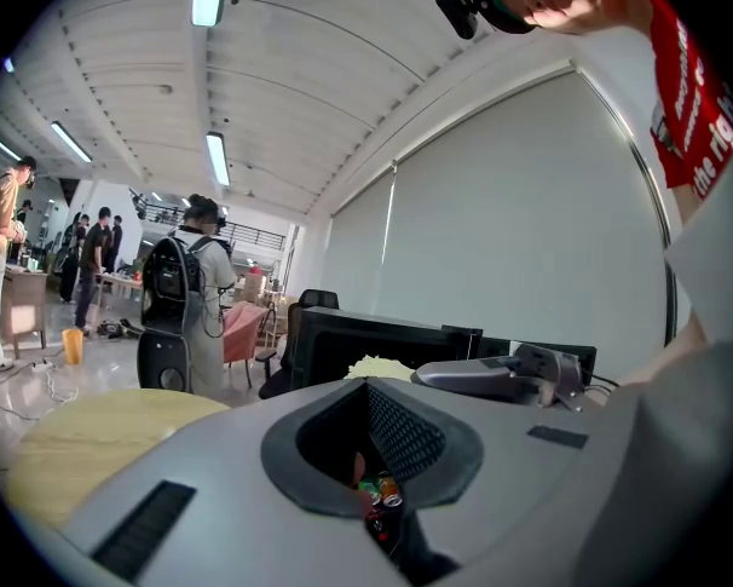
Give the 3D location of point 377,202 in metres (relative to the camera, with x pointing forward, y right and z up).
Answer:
(1.922, 0.133, 1.018)

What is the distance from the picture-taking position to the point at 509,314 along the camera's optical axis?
2.516 ft

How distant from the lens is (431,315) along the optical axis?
1171 mm

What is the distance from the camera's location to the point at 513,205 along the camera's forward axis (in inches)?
30.27

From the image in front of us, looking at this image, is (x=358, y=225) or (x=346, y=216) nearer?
(x=358, y=225)

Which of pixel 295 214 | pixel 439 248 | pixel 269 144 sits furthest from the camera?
pixel 295 214

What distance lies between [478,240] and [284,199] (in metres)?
3.67

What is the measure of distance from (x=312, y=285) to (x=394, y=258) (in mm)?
1992

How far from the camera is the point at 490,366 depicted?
0.14m

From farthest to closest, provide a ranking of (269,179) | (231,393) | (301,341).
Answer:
(269,179) > (231,393) > (301,341)

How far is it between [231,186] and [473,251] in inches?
163.08

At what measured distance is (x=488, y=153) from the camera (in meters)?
0.87

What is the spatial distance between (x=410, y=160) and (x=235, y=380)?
3.01m

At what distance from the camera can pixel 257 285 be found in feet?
13.13

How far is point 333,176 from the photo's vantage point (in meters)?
2.52

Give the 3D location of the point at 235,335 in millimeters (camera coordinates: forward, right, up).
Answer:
(1549, -1284, -426)

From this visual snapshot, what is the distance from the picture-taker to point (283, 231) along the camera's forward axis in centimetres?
473.1

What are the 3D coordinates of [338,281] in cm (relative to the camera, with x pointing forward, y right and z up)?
(253.8, -39.7, 16.9)

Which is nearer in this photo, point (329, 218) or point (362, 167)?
point (362, 167)

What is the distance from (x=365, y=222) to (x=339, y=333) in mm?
1992

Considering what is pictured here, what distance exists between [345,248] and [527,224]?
2.12m

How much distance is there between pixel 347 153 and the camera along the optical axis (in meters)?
2.00

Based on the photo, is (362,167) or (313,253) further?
(313,253)
